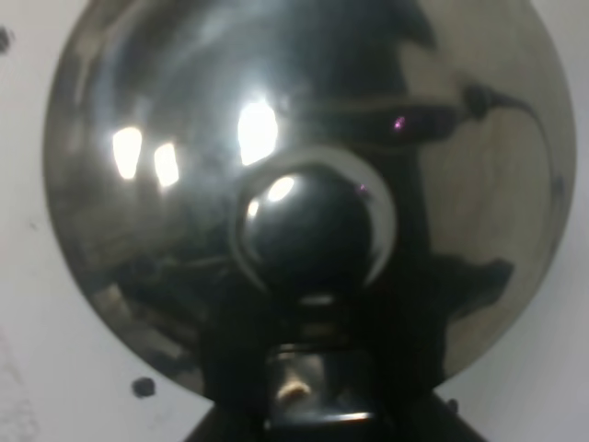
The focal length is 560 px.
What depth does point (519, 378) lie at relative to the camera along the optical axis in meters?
0.327

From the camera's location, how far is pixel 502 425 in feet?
1.080
